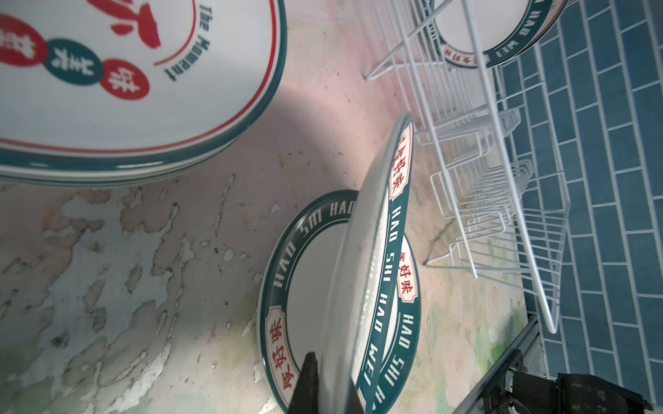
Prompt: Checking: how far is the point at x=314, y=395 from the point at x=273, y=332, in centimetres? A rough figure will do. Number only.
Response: 9

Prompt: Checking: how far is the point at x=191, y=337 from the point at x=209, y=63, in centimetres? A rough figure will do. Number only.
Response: 15

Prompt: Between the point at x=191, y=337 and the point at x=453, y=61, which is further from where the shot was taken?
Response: point at x=453, y=61

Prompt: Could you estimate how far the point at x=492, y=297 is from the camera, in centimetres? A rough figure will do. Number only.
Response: 46

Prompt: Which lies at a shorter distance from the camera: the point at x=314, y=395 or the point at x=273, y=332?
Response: point at x=314, y=395

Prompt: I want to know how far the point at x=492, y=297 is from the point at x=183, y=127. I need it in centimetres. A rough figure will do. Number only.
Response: 56

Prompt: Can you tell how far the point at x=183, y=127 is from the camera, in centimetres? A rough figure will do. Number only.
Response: 11

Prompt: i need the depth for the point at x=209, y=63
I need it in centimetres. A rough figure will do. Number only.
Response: 13

